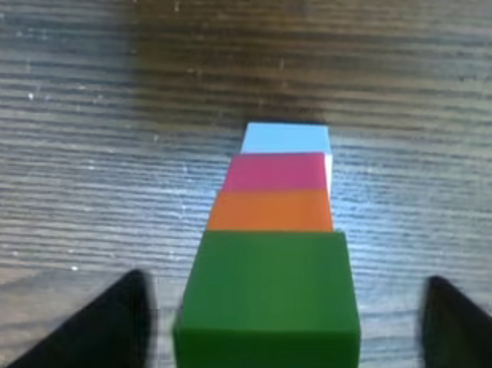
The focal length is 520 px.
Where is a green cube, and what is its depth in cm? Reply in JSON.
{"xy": [265, 333], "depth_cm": 7.0}
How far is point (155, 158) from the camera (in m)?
0.174
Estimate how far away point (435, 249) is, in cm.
18.4
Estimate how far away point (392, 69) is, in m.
0.163
